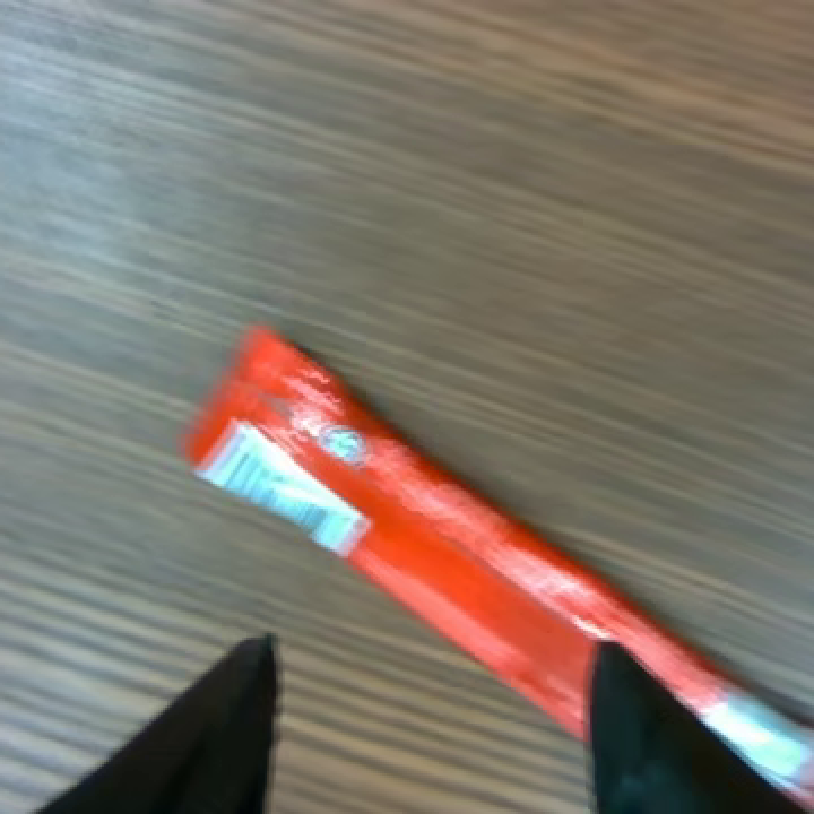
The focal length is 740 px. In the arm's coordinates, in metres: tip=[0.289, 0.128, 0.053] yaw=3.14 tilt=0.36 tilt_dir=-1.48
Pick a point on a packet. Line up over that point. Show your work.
Packet: at (290, 444)
Spot straight below the gripper: (442, 545)
Gap right in the image ≈ -0.034 m
Gap up in the image ≈ 0.022 m
Image right, in the arm's axes = (cos(yaw), sin(yaw)) = (cos(3.14), sin(3.14)) = (-1.000, 0.002)
Image up, in the arm's axes = (-sin(yaw), cos(yaw)) = (-0.002, -1.000)
Move = gap right · image right + gap up · image up = -0.034 · (-1.000, 0.002) + 0.022 · (-0.002, -1.000) = (0.034, -0.022) m
Goal = tip + move = (0.289, 0.128) + (0.034, -0.022) = (0.323, 0.106) m
Distance to move = √(0.034² + (-0.022)²) = 0.040 m
Lined up to begin with (within 0.02 m)? 0.040 ≥ 0.02, so no
